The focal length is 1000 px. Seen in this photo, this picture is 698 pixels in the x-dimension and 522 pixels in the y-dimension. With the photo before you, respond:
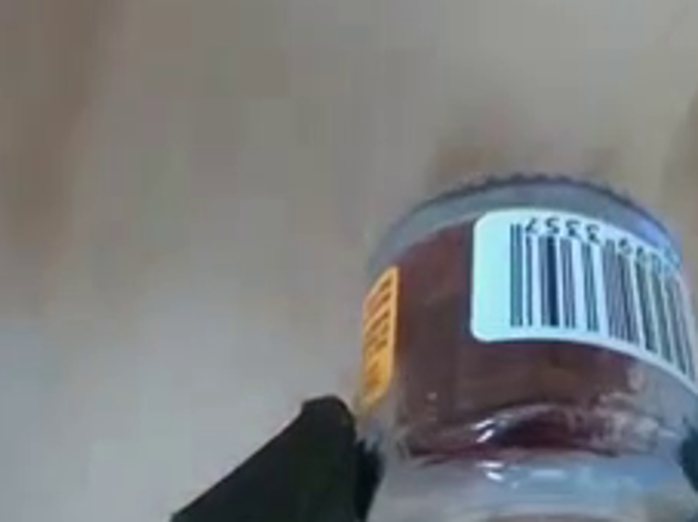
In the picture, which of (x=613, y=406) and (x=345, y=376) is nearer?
(x=613, y=406)

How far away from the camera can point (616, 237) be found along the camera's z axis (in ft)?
0.325

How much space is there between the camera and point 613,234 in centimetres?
9.9

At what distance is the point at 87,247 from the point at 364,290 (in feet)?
0.108

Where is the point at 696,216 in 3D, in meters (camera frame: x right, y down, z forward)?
(0.047, -0.006, 0.130)

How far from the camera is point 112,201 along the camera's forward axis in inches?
4.50

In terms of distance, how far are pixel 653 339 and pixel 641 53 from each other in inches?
1.70

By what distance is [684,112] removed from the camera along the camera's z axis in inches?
4.87

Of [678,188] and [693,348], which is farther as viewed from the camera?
[678,188]

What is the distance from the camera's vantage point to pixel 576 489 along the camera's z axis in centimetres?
8.2

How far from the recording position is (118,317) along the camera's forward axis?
12.0 cm

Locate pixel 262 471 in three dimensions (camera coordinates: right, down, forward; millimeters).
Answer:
(-7, 18, 85)

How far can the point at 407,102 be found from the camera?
11.6cm

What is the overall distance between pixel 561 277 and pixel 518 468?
20mm

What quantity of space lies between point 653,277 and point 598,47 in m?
0.034

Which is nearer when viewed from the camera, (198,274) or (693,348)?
(693,348)

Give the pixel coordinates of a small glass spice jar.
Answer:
(536, 471)

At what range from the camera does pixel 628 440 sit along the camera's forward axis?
84 mm
